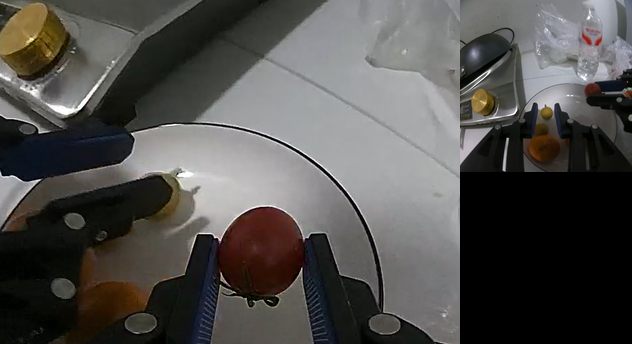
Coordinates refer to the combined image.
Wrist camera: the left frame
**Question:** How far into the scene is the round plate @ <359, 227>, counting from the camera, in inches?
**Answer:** About 6.5 in.

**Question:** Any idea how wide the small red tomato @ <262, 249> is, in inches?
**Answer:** About 1.0 in.

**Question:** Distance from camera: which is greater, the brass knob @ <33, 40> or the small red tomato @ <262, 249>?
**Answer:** The brass knob.

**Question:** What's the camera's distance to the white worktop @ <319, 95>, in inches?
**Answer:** About 11.0 in.

